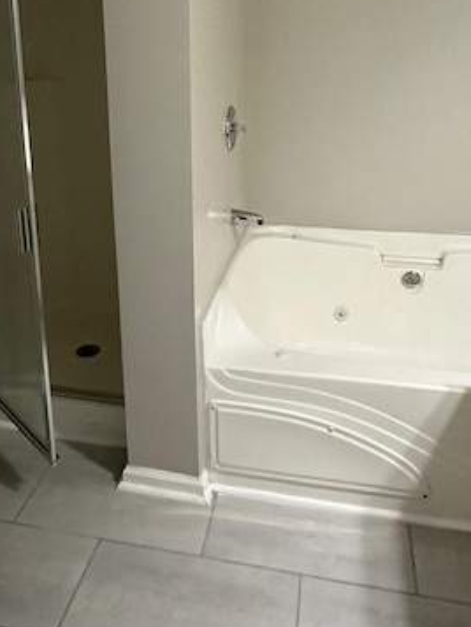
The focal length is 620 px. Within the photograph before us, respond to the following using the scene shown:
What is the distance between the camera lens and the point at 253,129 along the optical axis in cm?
261

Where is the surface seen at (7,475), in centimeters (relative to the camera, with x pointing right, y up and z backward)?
(-78, -51, -227)

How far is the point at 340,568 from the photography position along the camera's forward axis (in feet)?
6.40

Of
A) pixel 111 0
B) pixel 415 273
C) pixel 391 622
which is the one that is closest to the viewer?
pixel 111 0

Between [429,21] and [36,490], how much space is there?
2.22 m

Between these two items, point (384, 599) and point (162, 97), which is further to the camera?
point (384, 599)

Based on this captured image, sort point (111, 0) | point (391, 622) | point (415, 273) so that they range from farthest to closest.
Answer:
point (415, 273) > point (391, 622) > point (111, 0)

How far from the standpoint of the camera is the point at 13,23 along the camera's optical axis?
1.46 m

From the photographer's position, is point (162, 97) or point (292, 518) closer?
point (162, 97)

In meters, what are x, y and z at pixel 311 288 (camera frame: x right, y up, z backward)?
(0.32, 0.14, -2.71)

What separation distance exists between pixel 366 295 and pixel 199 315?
1007 mm

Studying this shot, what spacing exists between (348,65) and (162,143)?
45.7 inches

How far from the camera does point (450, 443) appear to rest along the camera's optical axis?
1992mm

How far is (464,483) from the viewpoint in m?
2.03

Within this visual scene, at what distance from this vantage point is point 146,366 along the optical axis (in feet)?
6.57

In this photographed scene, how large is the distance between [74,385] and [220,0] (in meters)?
1.61

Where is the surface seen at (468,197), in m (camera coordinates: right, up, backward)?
(0.97, 0.51, -2.59)

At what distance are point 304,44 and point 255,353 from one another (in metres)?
1.29

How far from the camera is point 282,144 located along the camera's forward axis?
2622 millimetres

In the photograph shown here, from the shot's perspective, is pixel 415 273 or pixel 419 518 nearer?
pixel 419 518

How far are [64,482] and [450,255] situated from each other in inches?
65.7

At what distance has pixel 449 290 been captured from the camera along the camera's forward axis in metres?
2.61

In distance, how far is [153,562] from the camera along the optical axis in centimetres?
195
